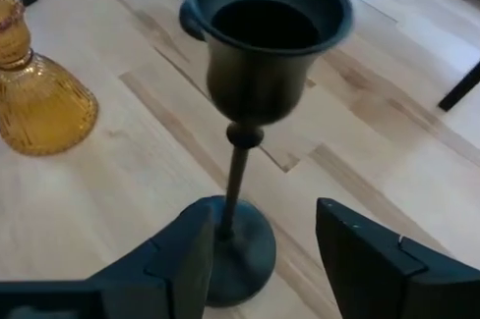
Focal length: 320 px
Turning the photo 90 degrees so its left edge becomes the bottom, would the amber vase located at 44,104 be above or below the gripper?

Below.

Suppose the arm on whichever side of the frame is closer handles the amber vase located at 44,104. Is that the right-side arm?

No.

